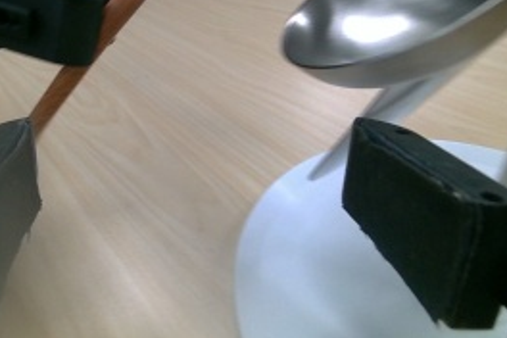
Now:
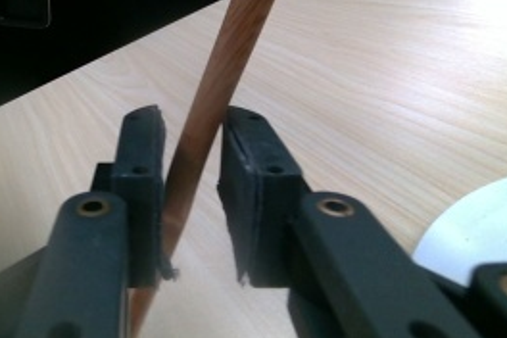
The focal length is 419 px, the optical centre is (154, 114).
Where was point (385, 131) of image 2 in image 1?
[256, 115]
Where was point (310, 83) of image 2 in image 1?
[204, 73]
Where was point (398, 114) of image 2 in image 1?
[269, 101]
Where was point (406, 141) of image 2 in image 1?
[270, 123]
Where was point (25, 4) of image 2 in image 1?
moved
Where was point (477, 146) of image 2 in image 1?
[321, 128]
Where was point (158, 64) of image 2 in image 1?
hidden
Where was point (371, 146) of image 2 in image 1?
[243, 126]
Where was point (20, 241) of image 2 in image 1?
out of view
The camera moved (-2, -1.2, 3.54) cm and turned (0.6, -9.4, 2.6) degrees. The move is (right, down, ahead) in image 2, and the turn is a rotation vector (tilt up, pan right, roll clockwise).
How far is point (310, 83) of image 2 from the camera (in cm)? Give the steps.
In image 1: (204, 73)
Lens distortion: small
Without the rotation = (204, 73) rotated by (-0.6, 9.4, -2.6) degrees = (274, 72)
Disparity in x = 274 - 310 = -36 px
Pixels from centre = 274 - 154 = 120 px
Depth = (focal length * move right - pixels from centre * move ahead) / disparity = (419 * (-2) - 120 * 3.54) / (-36) = (-838 - 424.8) / (-36) = -1262.8 / (-36) = 35.1 cm
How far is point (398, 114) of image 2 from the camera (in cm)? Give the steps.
In image 1: (269, 101)
Lens distortion: small
Without the rotation = (269, 101) rotated by (-0.6, 9.4, -2.6) degrees = (346, 98)
Disparity in x = 346 - 398 = -52 px
Pixels from centre = 346 - 154 = 192 px
Depth = (focal length * move right - pixels from centre * move ahead) / disparity = (419 * (-2) - 192 * 3.54) / (-52) = (-838 - 679.68) / (-52) = -1517.68 / (-52) = 29.2 cm
